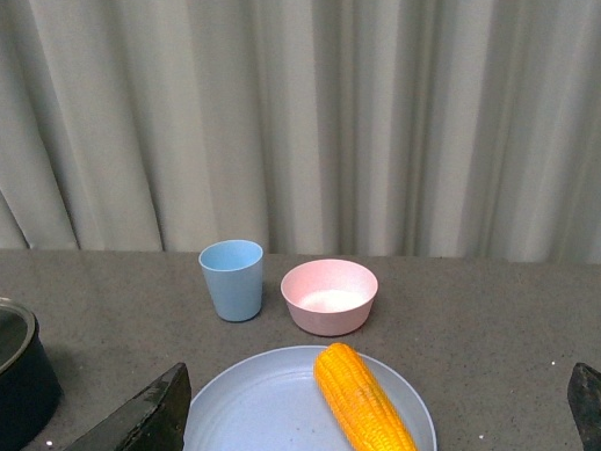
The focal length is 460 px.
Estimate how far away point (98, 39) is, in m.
0.586
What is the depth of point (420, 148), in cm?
68.0
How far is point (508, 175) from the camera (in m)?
0.687
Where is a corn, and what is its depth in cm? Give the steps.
Position in the image: (374, 428)
Opposite edges: (346, 434), (393, 404)
Span in the image = √((393 − 346)² + (434 − 404)²) = 56 px
Real span ≈ 4.8 cm
Depth = focal length × real span / span in the image = 460 × 4.8 / 56 = 39.4 cm
